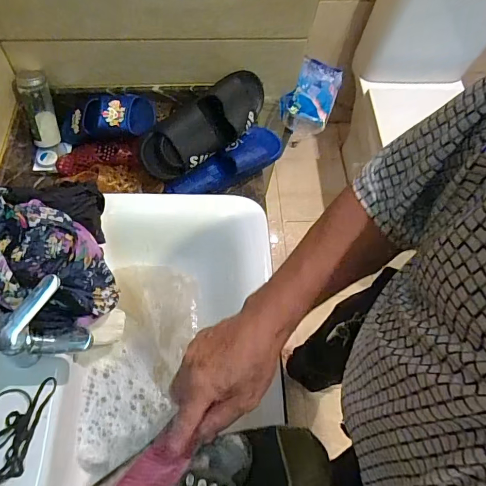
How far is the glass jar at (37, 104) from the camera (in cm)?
86.4
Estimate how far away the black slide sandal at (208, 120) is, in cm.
80.2
